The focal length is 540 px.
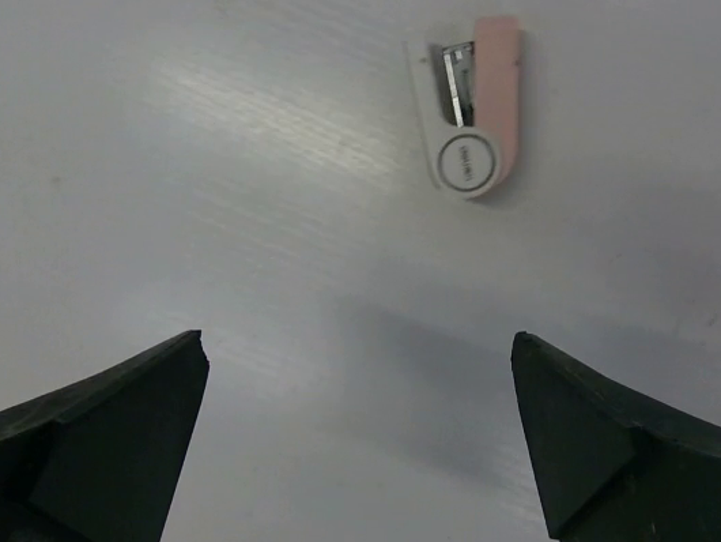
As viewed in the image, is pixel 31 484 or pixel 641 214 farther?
pixel 641 214

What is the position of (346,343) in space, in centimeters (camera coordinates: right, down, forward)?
(-0.6, 3.3, 24.0)

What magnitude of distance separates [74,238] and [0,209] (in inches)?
1.63

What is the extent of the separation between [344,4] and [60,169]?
0.499 ft

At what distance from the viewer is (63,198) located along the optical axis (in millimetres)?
256

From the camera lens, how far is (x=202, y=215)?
244 millimetres

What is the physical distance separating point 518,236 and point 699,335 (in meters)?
0.084

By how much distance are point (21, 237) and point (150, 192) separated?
74mm

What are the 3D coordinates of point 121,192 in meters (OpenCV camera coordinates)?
(-0.110, -0.036, 0.250)

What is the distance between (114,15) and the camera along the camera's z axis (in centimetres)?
23.7

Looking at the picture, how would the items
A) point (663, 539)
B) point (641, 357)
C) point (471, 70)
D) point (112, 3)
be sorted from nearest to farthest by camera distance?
1. point (663, 539)
2. point (471, 70)
3. point (641, 357)
4. point (112, 3)

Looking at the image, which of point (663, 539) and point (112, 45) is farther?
point (112, 45)

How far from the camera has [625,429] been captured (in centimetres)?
7.9

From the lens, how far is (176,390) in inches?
5.06

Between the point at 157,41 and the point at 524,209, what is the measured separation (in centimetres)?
17.4

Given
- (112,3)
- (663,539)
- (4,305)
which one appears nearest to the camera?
(663,539)

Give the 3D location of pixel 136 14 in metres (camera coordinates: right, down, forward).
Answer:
(-0.098, -0.112, 0.235)

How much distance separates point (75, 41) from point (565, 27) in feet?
0.693

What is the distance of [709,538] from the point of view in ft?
0.194

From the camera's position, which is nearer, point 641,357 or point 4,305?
point 641,357

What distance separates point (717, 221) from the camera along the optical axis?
0.204 metres

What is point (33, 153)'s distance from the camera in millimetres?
255

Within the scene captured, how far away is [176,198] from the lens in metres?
0.245
